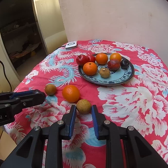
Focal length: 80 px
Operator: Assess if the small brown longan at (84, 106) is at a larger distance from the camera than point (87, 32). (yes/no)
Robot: No.
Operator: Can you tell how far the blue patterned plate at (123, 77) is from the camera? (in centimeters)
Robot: 17
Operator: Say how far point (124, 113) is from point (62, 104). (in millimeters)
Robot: 114
